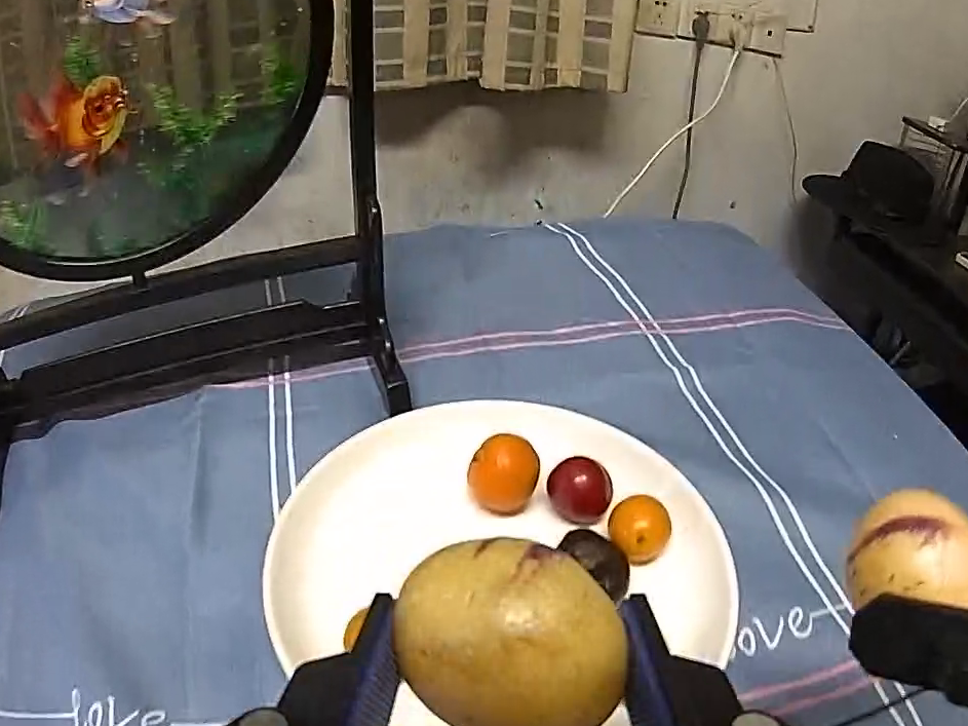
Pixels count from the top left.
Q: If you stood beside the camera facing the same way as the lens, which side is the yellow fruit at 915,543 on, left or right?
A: Right
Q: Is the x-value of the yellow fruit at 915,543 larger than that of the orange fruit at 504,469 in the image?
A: Yes
